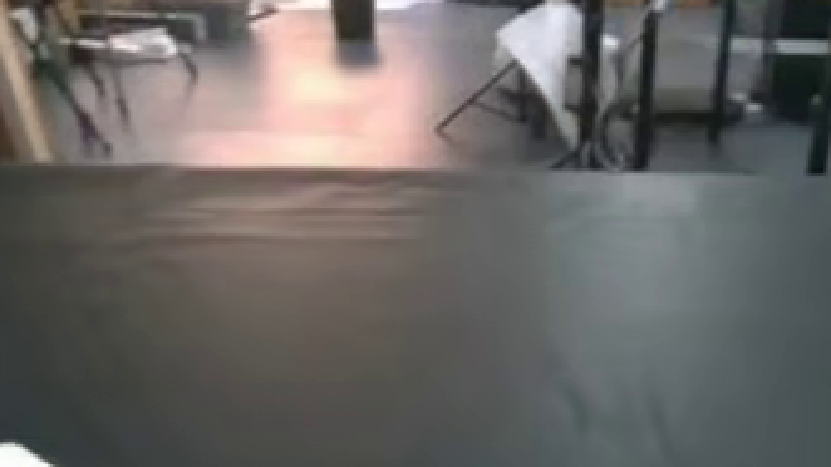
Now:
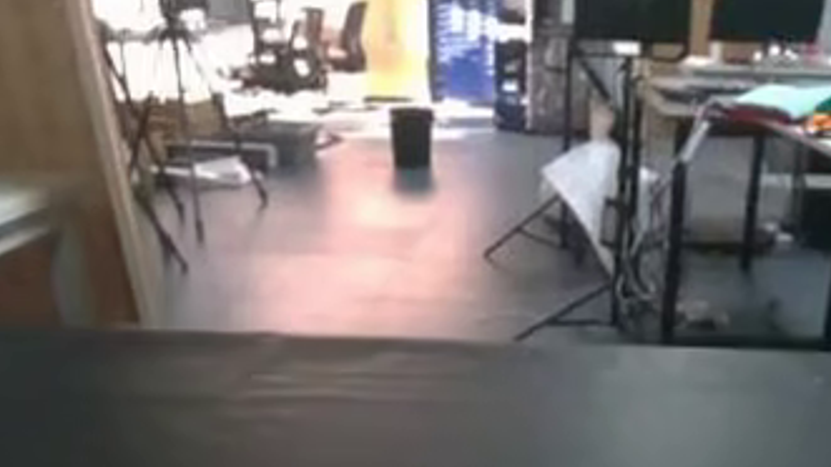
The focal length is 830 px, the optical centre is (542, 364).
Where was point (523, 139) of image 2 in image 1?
[474, 9]
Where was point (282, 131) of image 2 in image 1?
[209, 0]
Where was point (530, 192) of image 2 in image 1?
[484, 62]
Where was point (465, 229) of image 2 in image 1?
[415, 104]
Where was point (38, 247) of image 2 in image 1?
out of view
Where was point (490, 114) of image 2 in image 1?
out of view
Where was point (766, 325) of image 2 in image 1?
hidden
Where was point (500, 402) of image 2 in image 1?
[473, 239]
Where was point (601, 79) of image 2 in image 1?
out of view
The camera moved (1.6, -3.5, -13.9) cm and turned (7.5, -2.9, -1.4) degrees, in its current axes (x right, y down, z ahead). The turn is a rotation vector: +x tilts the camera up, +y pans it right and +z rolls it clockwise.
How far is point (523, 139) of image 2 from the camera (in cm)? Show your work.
In image 1: (474, 9)
Lens distortion: small
Without the rotation = (474, 9) rotated by (-7.5, 2.9, 1.4) degrees = (525, 131)
Parallax in y = 131 - 139 = -8 px, too small to triangulate
Estimated depth ≈ 598.8 cm
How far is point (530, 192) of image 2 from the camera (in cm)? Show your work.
In image 1: (484, 62)
Lens distortion: small
Without the rotation = (484, 62) rotated by (-7.5, 2.9, 1.4) degrees = (533, 180)
Parallax in y = 180 - 192 = -12 px
Pixels from centre = 180 - 364 = -184 px
Depth = (focal length * move down - pixels from centre * move ahead) / parallax = (830 * (-3.5) - (-184) * (-13.9)) / (-12) = (-2905 - 2557.6) / (-12) = -5462.6 / (-12) = 455.2 cm
